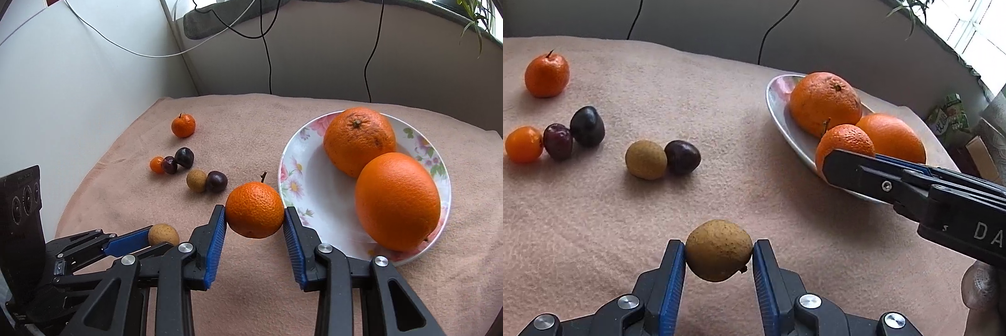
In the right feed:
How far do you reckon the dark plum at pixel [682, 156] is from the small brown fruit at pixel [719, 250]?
The Euclidean distance from the dark plum at pixel [682, 156] to the small brown fruit at pixel [719, 250] measures 9 cm.
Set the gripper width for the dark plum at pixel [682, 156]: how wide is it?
Measured across, the dark plum at pixel [682, 156] comes to 2 cm.
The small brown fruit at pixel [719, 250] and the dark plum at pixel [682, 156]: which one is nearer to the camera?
Of the dark plum at pixel [682, 156] and the small brown fruit at pixel [719, 250], the one nearer the lens is the small brown fruit.
